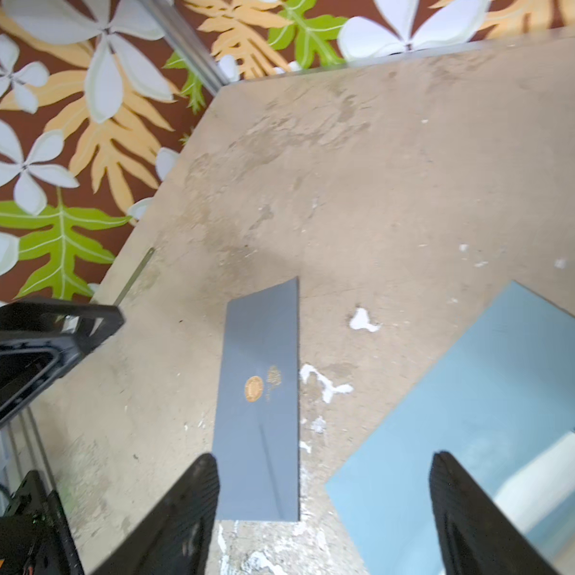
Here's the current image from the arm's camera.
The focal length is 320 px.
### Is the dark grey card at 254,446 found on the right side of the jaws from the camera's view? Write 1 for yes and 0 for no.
0

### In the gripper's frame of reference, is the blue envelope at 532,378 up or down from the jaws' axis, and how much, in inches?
Down: 2.7 inches.

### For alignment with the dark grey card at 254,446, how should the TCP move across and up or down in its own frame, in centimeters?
Left: 6.8 centimeters, down: 18.7 centimeters.

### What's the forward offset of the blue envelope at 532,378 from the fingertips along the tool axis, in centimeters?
~11.5 centimeters.

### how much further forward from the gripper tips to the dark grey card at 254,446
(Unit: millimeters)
~158 millimeters.

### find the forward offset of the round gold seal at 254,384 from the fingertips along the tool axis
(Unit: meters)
~0.205 meters.

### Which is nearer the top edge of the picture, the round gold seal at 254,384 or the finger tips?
The round gold seal at 254,384.

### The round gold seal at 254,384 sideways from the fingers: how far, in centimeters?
Left: 7.4 centimeters.

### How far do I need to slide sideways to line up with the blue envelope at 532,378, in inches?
Right: 5.8 inches.

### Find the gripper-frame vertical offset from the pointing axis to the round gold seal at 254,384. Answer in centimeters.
Down: 15.6 centimeters.

